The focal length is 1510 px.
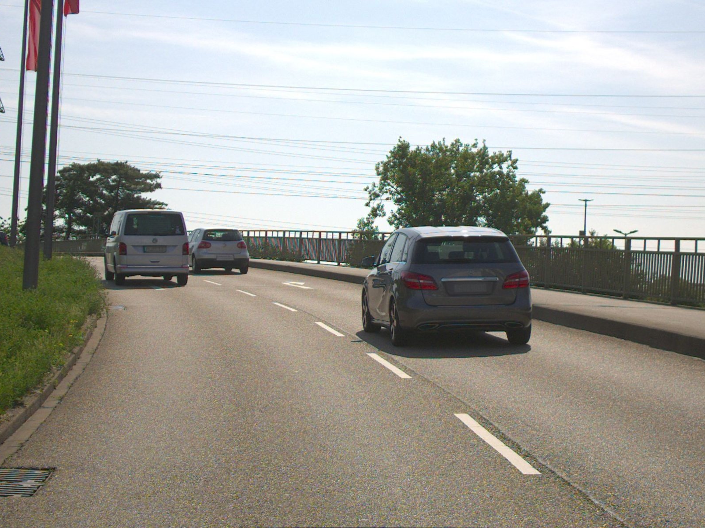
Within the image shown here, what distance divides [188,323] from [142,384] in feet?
28.6

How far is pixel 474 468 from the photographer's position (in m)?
9.87

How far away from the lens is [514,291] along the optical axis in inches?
717

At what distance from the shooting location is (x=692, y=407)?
511 inches

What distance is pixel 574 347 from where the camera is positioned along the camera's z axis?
63.2 ft

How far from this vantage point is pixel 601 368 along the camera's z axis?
1659 cm

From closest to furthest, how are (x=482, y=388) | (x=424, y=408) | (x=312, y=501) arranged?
(x=312, y=501) < (x=424, y=408) < (x=482, y=388)

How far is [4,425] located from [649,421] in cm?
504

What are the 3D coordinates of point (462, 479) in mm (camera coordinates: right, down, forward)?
(690, 1347, 9472)

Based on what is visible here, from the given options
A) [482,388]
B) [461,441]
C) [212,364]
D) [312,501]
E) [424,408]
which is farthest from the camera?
[212,364]

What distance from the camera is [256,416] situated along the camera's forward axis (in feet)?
41.5

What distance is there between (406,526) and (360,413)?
4816 millimetres

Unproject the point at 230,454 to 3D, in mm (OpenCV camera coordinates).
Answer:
(-849, 1322, 10517)

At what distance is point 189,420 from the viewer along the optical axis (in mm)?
12364

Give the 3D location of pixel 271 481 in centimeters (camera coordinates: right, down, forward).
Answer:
(-51, 135, 940)

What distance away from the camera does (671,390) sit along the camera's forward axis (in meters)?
14.3

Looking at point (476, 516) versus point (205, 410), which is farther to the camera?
point (205, 410)

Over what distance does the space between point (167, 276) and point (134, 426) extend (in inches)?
1013

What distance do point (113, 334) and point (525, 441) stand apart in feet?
38.6

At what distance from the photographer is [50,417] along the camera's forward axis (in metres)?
12.7

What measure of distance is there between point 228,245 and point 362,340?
1008 inches

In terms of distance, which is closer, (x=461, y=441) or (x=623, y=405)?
(x=461, y=441)

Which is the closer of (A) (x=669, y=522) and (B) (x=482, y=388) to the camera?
(A) (x=669, y=522)
